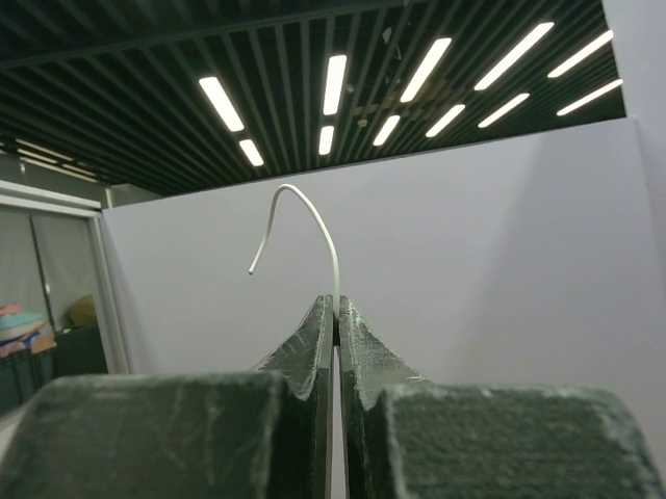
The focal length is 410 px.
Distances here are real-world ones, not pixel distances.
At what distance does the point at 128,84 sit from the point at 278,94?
1080 millimetres

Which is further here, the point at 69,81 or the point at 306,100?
the point at 306,100

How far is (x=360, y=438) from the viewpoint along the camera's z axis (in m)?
0.050

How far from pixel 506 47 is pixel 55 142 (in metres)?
3.787

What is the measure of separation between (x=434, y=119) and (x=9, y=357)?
425.6 cm

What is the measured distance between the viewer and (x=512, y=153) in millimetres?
806

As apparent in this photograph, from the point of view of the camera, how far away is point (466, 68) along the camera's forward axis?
11.245 ft

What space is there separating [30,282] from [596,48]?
5.287m

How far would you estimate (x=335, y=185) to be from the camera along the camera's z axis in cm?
78.1

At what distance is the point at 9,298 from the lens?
3.391 metres

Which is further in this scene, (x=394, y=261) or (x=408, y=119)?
(x=408, y=119)

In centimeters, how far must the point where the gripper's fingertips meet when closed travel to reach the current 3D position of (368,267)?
63.9

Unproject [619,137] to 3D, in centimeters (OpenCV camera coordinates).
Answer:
(56.4, -23.9, 81.9)

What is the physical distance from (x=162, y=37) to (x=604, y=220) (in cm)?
231.1

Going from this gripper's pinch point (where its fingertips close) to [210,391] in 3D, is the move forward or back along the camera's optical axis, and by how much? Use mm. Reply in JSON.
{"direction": "back", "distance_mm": 117}

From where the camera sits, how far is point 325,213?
779 millimetres

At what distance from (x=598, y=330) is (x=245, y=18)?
2161mm

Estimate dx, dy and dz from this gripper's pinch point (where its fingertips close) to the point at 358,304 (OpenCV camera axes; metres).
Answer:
(0.034, 0.074, 0.635)

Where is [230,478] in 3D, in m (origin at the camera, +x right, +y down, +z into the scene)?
(-0.008, 0.016, 0.029)

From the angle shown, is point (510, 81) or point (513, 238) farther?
point (510, 81)

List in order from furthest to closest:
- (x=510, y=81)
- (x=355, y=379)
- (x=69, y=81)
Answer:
(x=510, y=81)
(x=69, y=81)
(x=355, y=379)

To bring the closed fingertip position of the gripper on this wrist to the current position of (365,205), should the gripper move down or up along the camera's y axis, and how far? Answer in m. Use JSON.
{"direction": "up", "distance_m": 0.114}

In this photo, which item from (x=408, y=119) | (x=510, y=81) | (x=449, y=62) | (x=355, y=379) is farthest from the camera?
(x=408, y=119)

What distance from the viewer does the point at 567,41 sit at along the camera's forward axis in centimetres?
324.7

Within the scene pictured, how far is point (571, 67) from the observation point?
11.932 feet

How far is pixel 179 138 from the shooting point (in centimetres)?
376.9

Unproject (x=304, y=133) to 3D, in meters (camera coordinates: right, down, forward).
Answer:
(-0.380, -1.263, 4.227)
